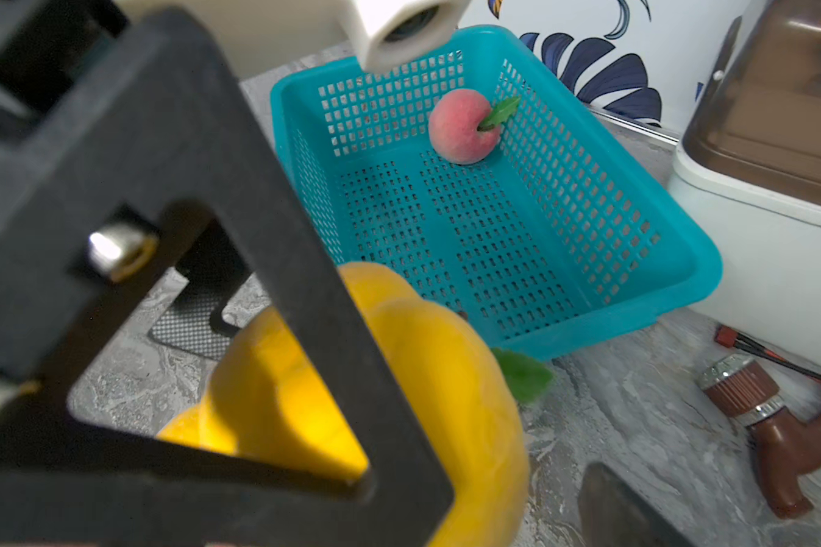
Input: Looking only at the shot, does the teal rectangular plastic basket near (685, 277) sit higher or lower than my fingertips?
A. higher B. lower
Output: A
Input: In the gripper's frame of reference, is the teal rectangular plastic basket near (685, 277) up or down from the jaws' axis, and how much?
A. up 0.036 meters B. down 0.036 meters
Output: B
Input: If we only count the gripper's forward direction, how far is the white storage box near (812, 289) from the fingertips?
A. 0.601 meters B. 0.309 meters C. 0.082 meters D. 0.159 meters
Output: D
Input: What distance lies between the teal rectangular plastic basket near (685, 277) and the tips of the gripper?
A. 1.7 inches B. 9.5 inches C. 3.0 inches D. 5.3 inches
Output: B
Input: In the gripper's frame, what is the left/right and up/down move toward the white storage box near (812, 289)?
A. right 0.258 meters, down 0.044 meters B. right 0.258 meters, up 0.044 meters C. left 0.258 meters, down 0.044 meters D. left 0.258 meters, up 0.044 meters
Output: A
